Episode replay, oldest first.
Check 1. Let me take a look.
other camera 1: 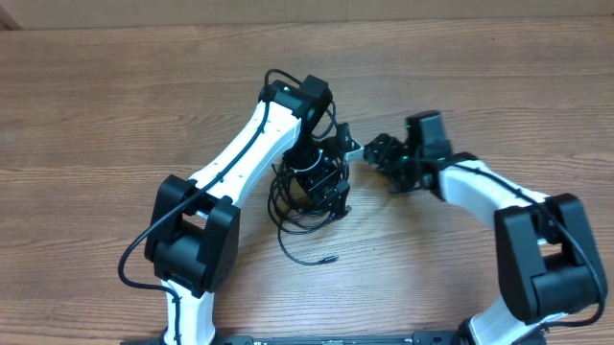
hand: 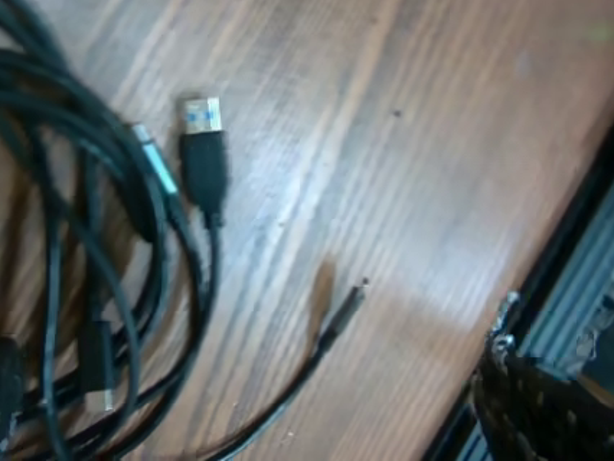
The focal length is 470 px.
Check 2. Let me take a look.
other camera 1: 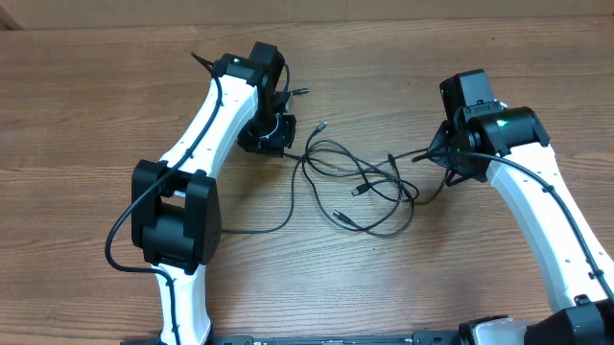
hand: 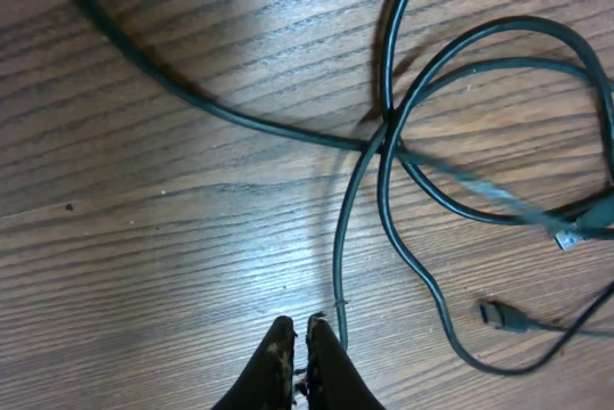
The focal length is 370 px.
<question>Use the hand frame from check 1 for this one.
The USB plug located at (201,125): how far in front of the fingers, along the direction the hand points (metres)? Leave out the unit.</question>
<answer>0.100</answer>
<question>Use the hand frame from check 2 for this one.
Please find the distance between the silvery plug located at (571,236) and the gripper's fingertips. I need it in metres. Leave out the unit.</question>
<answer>0.194</answer>
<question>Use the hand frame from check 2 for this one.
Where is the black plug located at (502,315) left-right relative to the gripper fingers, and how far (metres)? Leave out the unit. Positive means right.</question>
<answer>0.121</answer>
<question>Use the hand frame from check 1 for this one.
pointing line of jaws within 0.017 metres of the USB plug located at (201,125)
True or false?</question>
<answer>False.</answer>
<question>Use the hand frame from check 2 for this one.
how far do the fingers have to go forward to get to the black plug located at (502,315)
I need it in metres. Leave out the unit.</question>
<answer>0.101</answer>
